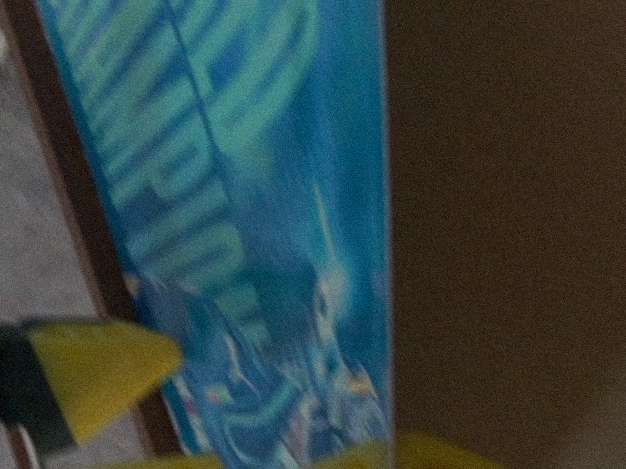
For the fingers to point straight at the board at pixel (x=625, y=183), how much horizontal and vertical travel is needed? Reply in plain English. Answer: 5.2 centimeters to the right and 2.9 centimeters up, then it's aligned.
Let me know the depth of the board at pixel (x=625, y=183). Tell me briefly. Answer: Somewhere near 13.0 centimeters.
